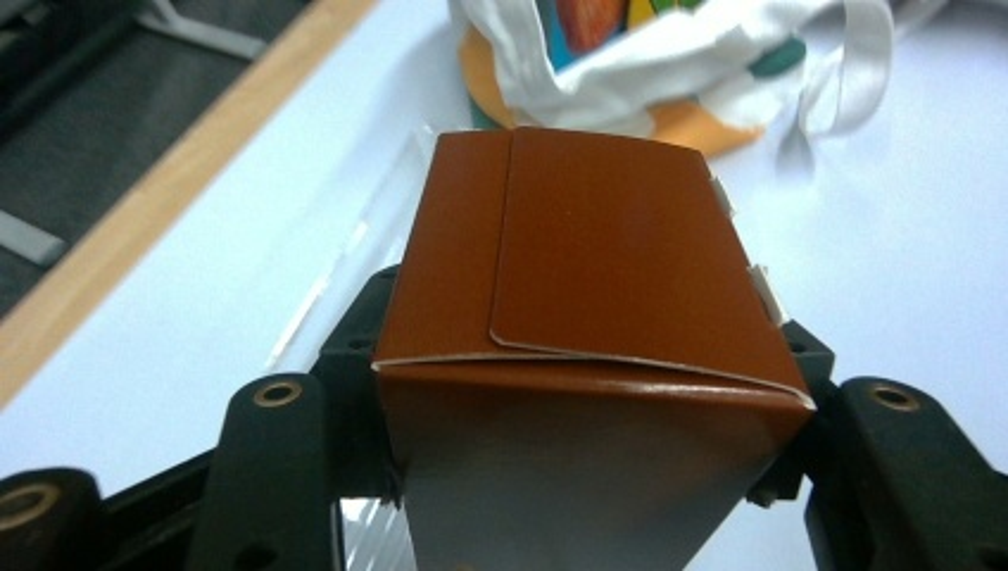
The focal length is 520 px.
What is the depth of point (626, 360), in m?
0.07
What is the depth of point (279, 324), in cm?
31.1
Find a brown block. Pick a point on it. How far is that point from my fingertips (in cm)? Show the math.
Where the fingertips would meet: pixel (550, 295), depth: about 11.2 cm
Brown block: pixel (597, 400), depth: about 6.7 cm
Ahead = object depth - fingertip depth = 6.7 - 11.2 = -4.5 cm
Right of the fingertips: about 0.2 cm
Down from the fingertips: about 1.3 cm
Straight-line distance = sqrt(ahead^2 + right^2 + down^2) = sqrt((-4.5)^2 + 0.2^2 + 1.3^2) = 4.7 cm
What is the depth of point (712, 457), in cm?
7.4
